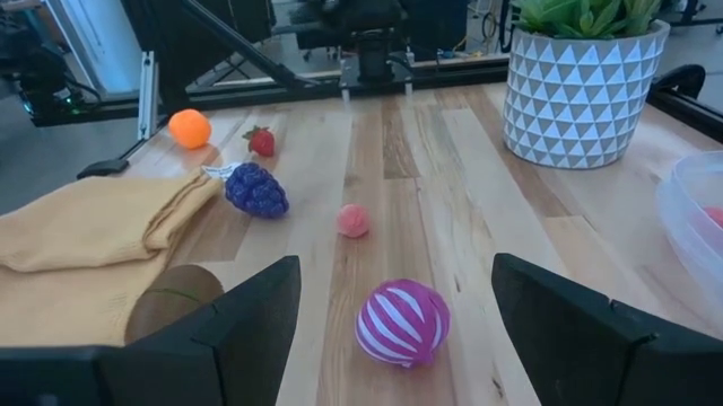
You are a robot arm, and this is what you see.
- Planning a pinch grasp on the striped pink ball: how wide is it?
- ~4.7cm
